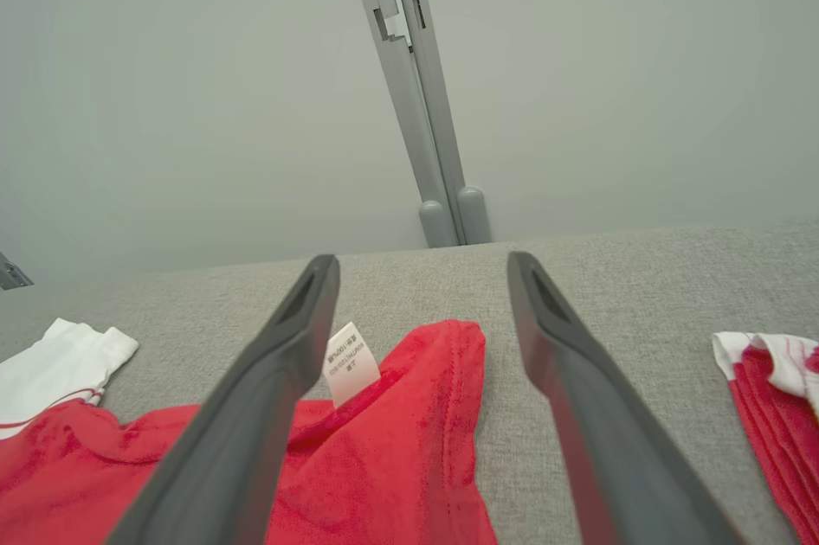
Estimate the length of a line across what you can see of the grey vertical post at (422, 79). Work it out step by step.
Actual size: about 7.0 cm
Edge pixels: (388, 89), (442, 74)
Size in pixels = sqrt((442 - 388)^2 + (89 - 74)^2) = 56 px
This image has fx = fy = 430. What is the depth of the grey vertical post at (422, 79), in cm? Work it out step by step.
Distance from the camera = focal length * actual size / size in pixels = 430 * 7.0 / 56 = 53.8 cm
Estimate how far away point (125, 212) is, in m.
0.74
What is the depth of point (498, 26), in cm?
48.2
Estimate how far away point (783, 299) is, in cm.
20.6
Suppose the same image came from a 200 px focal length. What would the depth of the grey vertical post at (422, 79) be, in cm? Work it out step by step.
Distance from the camera = focal length * actual size / size in pixels = 200 * 7.0 / 56 = 25.0 cm
